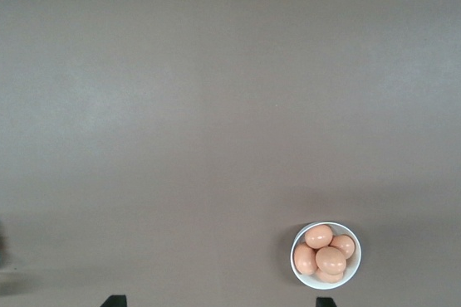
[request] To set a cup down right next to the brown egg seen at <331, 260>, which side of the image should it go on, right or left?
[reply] right
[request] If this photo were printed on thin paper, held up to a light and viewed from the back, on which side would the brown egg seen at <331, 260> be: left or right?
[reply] left
